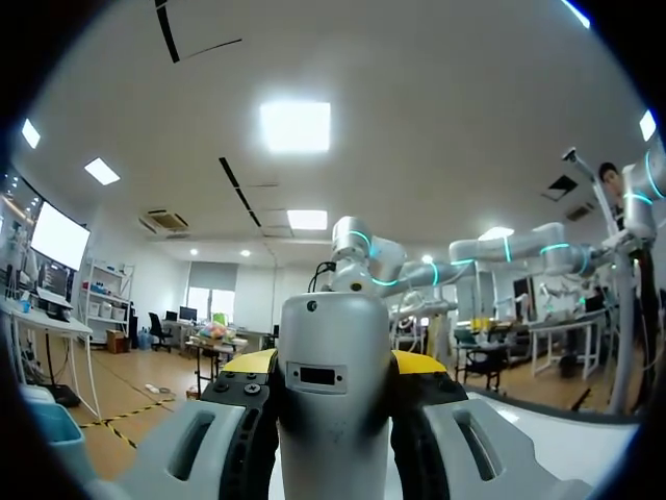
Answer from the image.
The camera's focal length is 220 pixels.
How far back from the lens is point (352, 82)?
1.29 m.

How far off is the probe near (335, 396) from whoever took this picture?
0.08 m.

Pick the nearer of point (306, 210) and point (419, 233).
Point (306, 210).

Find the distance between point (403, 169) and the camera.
2.28 m.

